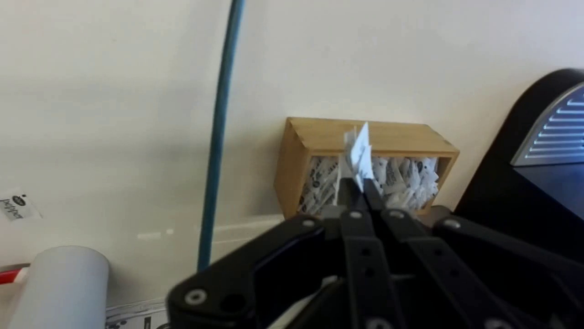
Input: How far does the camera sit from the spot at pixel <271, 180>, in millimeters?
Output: 376 mm or so.
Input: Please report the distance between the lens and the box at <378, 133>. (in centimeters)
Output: Somewhere near 35.4 cm.
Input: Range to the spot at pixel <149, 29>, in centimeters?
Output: Roughly 25.7 cm from the viewpoint.
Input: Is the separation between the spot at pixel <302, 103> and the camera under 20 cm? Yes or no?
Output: No
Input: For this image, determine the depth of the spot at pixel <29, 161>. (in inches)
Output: Maybe 11.3 in.
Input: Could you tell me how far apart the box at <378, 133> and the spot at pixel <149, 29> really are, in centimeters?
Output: Roughly 23.3 cm.
